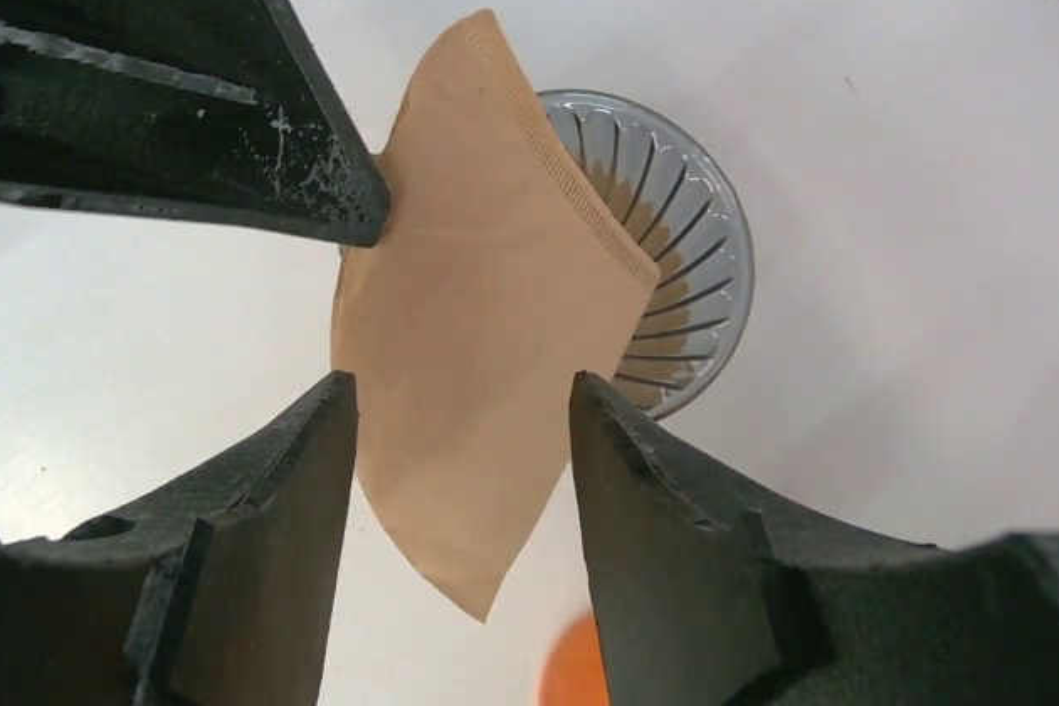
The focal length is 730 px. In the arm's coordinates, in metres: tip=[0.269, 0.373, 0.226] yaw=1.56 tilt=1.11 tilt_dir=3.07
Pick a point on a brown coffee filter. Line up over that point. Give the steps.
Brown coffee filter: pixel (493, 298)
Where the gripper would land: (451, 395)
Error right in the picture: about 0.010 m
Error up in the picture: about 0.022 m
Picture right, in the arm's axes = (cos(yaw), sin(yaw)) = (cos(1.56), sin(1.56)) = (0.011, 1.000)
Picture up, in the arm's axes = (-sin(yaw), cos(yaw)) = (-1.000, 0.011)
Move = error right * picture right + error up * picture up = 0.010 * (0.011, 1.000) + 0.022 * (-1.000, 0.011) = (-0.022, 0.010) m
Goal = tip + move = (0.269, 0.373) + (-0.022, 0.010) = (0.247, 0.383) m
Length of the move = sqrt((-0.022)^2 + 0.010^2) = 0.024 m
Lined up before the move (within 0.02 m)? 0.024 >= 0.02, so no
